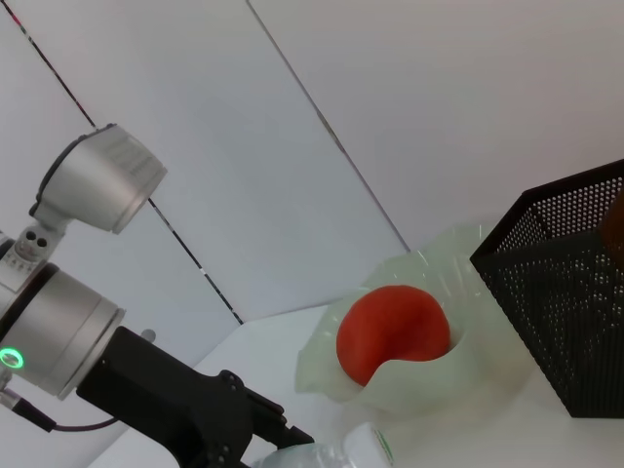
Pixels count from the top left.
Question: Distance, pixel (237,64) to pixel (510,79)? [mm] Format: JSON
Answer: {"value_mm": 309}

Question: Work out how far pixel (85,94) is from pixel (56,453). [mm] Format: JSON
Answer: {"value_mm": 499}

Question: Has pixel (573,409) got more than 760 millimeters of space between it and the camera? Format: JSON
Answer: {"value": false}

